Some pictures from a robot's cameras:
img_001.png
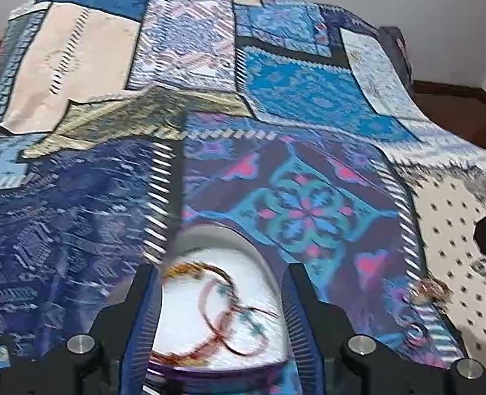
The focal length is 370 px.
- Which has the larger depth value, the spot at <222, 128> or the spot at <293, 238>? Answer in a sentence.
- The more distant is the spot at <222, 128>.
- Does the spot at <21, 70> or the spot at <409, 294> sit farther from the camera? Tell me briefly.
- Farther: the spot at <21, 70>
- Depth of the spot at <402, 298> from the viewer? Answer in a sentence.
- The camera is 258 mm from the spot at <402, 298>.
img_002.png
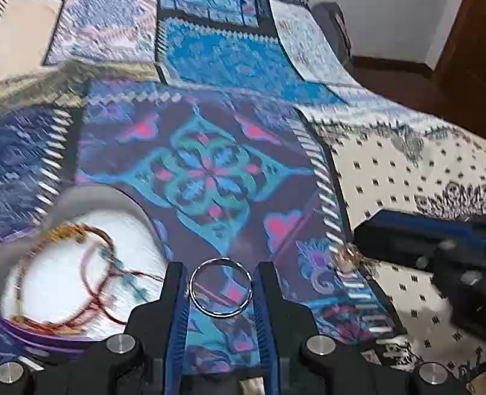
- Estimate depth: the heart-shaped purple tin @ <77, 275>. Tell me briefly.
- 171 mm or so.
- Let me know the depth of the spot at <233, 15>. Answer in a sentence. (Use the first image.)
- I'd say 650 mm.
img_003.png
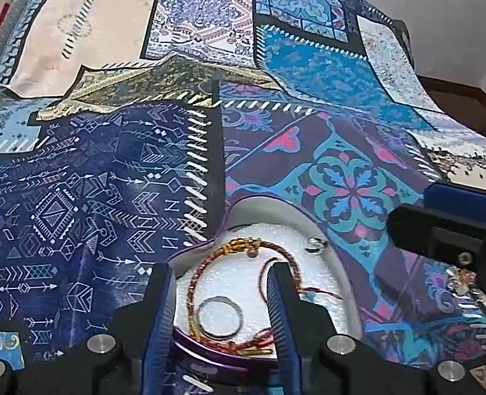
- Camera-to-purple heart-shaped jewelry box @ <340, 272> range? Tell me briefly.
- Roughly 187 mm.
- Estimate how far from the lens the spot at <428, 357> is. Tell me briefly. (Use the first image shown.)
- About 218 mm.
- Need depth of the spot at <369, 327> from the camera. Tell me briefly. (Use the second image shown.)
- Roughly 214 mm.
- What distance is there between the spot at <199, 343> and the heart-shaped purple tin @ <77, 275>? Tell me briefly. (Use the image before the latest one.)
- Just about 72 mm.
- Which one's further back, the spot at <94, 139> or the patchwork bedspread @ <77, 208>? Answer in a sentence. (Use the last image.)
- The spot at <94, 139> is more distant.
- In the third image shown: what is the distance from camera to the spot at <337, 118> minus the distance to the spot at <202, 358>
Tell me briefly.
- Around 172 mm deeper.
